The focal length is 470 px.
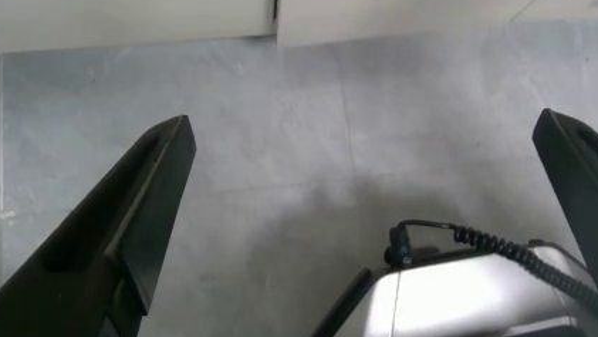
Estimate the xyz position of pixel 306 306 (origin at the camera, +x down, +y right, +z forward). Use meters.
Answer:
(0.214, 0.010, 0.730)

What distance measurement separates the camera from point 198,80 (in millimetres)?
761

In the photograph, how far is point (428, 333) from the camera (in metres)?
0.520

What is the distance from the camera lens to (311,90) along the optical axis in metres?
0.778

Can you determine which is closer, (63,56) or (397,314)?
(397,314)

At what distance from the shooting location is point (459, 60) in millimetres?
815

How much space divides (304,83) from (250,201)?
8.53 inches

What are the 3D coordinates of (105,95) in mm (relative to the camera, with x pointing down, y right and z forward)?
(-115, -305, 742)

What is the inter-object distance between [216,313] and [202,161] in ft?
0.772

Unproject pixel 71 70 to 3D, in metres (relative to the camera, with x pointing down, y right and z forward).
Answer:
(-0.155, -0.359, 0.743)

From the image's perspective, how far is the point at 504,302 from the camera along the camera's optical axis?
54.1 cm

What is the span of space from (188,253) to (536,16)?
0.665m

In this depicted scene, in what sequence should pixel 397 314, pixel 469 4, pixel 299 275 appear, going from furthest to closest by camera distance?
pixel 299 275 → pixel 469 4 → pixel 397 314

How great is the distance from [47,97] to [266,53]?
0.347m

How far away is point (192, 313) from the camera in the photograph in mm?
715

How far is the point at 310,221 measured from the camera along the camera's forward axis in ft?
2.454

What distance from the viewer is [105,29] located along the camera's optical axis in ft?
1.960

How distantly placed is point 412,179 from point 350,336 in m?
0.342

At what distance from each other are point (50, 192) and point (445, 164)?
2.063 feet

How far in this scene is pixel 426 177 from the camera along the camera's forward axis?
777 millimetres

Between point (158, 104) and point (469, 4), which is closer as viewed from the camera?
point (469, 4)

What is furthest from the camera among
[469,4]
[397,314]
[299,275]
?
[299,275]
